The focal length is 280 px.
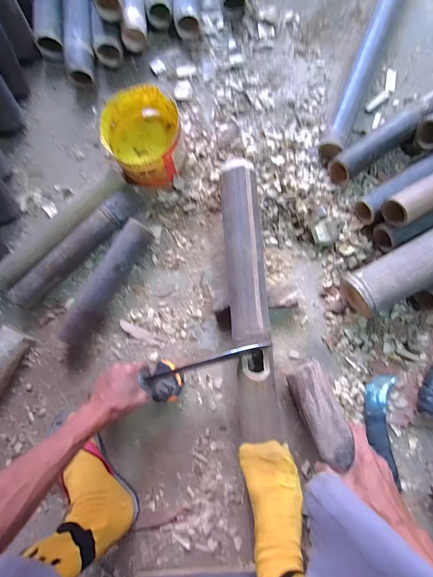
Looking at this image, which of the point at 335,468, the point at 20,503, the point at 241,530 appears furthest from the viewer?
the point at 241,530

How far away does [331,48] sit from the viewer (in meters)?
0.607

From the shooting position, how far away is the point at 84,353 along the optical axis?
0.559 m

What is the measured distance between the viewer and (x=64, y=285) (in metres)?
0.567

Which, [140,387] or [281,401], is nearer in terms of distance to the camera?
[140,387]

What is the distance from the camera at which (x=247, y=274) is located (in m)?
0.468

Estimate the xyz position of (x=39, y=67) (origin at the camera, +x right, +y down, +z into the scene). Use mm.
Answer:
(-383, -479, 602)

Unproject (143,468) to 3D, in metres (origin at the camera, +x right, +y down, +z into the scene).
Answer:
(-0.137, 0.337, 0.523)

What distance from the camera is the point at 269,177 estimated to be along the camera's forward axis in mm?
563

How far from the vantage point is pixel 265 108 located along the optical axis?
592 millimetres

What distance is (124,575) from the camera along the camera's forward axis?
0.488m

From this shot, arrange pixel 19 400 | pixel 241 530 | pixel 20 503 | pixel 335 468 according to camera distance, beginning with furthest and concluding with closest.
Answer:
pixel 19 400
pixel 241 530
pixel 335 468
pixel 20 503

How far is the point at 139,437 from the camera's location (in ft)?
1.738

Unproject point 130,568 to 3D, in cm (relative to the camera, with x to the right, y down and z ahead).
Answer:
(-15.0, 49.2, 48.9)

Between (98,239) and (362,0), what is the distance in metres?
0.778

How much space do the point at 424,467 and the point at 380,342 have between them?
0.224m

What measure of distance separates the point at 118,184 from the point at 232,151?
0.242 metres

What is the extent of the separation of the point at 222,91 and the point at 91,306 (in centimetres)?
52.8

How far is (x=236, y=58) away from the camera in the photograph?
0.606 m

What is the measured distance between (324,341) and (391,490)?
0.236 meters

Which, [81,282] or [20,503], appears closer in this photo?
[20,503]

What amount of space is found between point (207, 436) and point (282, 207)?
460 millimetres

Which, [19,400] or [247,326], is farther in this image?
[19,400]
